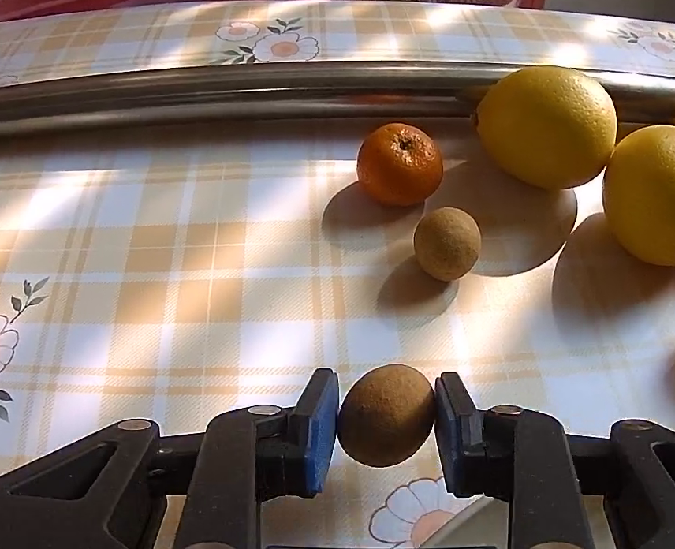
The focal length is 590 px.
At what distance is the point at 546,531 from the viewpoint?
0.066 metres

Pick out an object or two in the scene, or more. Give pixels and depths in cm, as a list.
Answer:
- counter (117,215): 24.0 cm

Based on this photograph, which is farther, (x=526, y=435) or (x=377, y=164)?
(x=377, y=164)

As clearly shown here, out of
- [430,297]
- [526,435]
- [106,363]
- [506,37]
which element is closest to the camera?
[526,435]

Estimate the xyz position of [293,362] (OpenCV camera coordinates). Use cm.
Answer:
(-1.5, 3.0, 20.0)

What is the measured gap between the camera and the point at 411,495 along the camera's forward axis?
171 mm

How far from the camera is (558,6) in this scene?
1.276m

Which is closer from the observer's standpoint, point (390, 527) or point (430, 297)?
point (390, 527)

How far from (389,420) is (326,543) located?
0.055 meters

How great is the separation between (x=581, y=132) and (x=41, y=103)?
250mm

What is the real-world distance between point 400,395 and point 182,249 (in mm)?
125

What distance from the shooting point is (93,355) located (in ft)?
0.651

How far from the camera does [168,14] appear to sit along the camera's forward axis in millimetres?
359

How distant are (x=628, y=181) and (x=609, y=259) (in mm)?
37

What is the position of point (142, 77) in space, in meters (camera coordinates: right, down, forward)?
(-0.093, -0.091, 0.257)

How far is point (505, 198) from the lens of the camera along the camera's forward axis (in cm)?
25.0

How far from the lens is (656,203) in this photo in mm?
200

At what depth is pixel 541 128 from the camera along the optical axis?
22.3 centimetres
